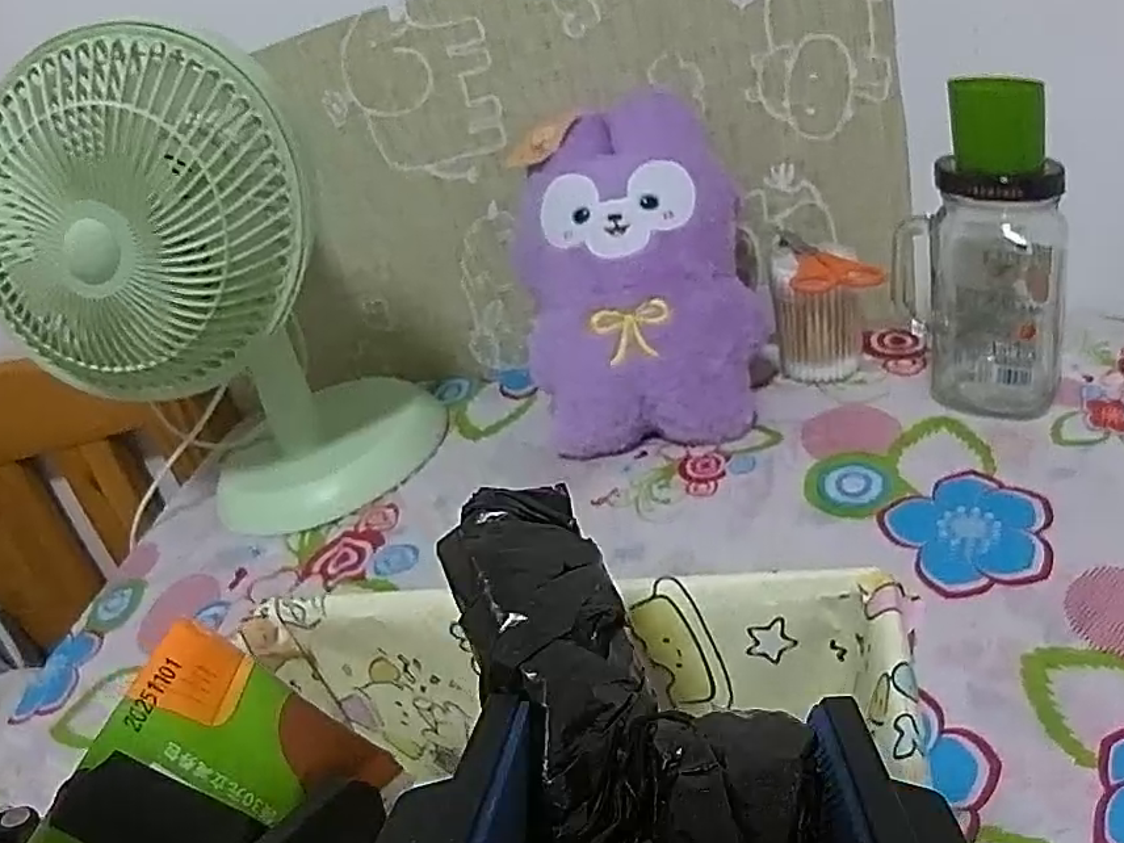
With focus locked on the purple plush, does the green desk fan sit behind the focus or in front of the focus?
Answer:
in front of the focus
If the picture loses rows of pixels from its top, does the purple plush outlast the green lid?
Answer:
yes
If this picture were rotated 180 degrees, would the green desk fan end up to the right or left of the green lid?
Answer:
right
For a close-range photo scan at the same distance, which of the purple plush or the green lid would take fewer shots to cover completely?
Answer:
the green lid
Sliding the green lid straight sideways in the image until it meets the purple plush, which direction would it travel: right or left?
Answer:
left
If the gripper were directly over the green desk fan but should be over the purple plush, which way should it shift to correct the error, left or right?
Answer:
right
